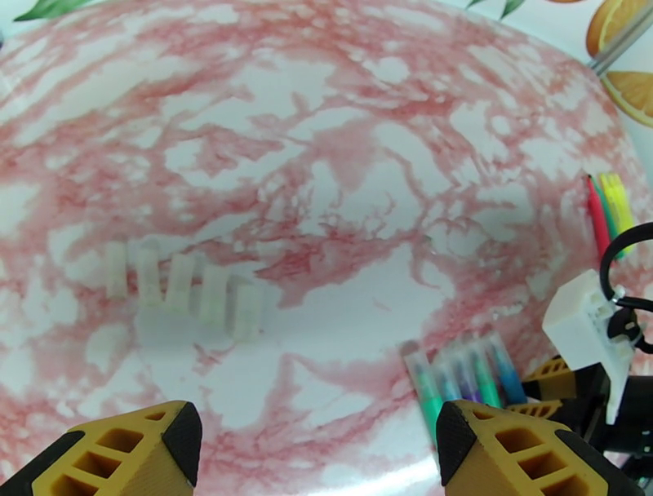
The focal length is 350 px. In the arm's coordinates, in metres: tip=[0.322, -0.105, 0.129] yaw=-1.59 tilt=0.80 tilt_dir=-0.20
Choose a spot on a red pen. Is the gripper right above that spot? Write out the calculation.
Red pen: pixel (601, 236)
Going straight down, the gripper lands at: (285, 388)
Error right in the image ≈ 0.365 m
Error up in the image ≈ 0.130 m
Image right, in the arm's axes = (cos(yaw), sin(yaw)) = (cos(-1.59), sin(-1.59)) = (-0.019, -1.000)
Image up, in the arm's axes = (-sin(yaw), cos(yaw)) = (1.000, -0.019)
Move = error right × image right + error up × image up = 0.365 × (-0.019, -1.000) + 0.130 × (1.000, -0.019) = (0.123, -0.367) m
Goal = tip + move = (0.322, -0.105) + (0.123, -0.367) = (0.445, -0.472) m
Distance to move = √(0.123² + (-0.367)²) = 0.387 m
Lined up (within 0.02 m)? 0.387 ≥ 0.02, so no
